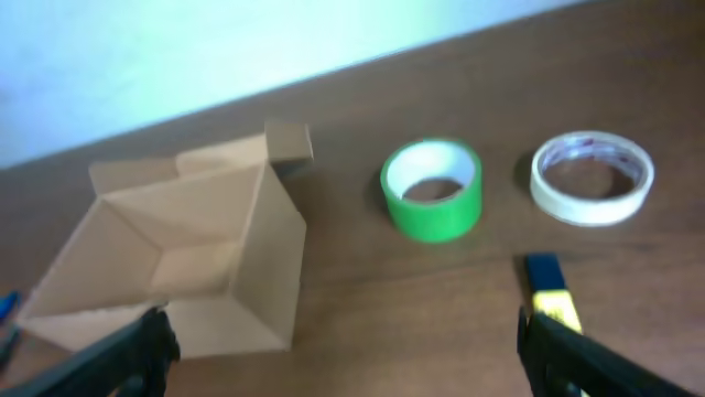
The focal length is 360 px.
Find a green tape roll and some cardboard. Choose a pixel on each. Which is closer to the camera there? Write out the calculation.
Green tape roll: at (436, 221), depth ≈ 31.1 cm
Cardboard: at (184, 243), depth ≈ 41.8 cm
Compare the depths: 31.1 < 41.8
Closer to the camera: green tape roll
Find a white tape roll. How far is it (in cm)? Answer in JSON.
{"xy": [603, 147], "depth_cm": 33.5}
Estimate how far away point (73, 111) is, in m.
0.656
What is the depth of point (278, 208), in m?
0.327
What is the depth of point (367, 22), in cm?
56.4
